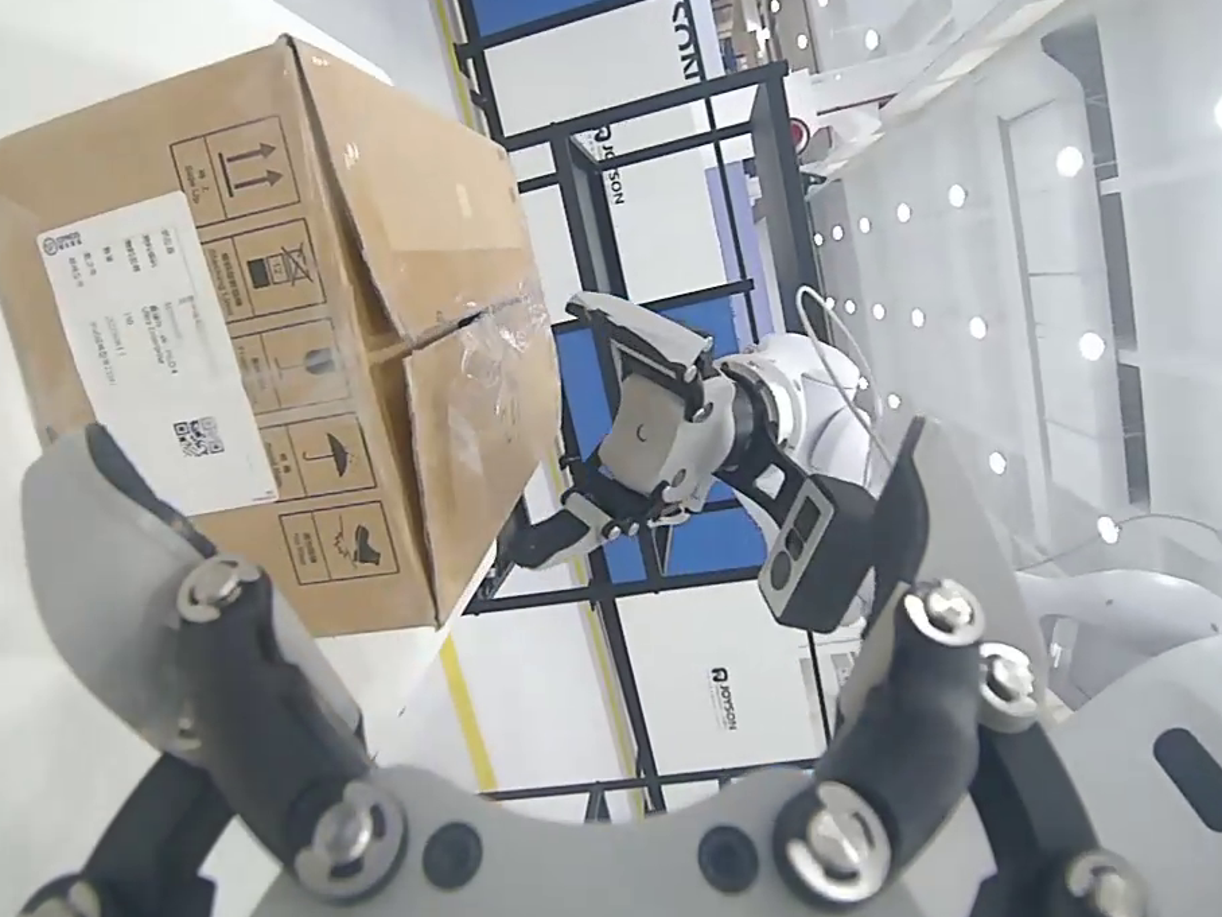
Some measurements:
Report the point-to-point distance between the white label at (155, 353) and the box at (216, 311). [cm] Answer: 3
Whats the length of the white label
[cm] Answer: 12
